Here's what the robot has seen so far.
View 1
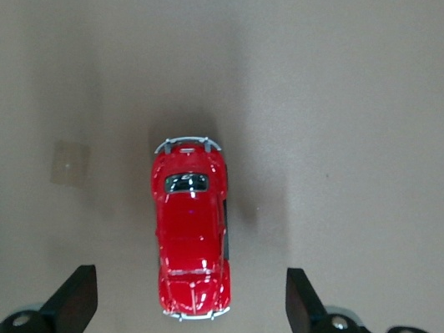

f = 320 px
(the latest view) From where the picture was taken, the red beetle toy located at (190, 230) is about eighteen centimetres away.
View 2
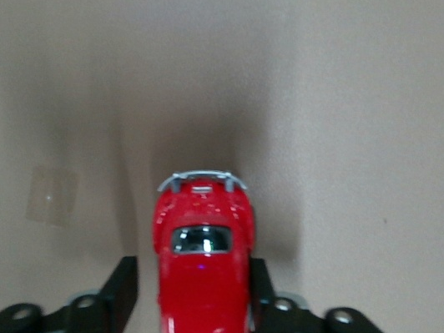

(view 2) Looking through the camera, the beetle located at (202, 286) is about thirteen centimetres away.
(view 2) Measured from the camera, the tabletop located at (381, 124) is fifteen centimetres away.
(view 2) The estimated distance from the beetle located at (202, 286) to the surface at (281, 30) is twelve centimetres.
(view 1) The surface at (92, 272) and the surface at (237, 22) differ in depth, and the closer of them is the surface at (92, 272).
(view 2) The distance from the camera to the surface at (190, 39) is fifteen centimetres.
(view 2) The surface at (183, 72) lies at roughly fifteen centimetres from the camera.
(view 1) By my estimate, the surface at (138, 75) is twenty centimetres from the camera.
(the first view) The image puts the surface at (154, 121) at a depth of twenty centimetres.
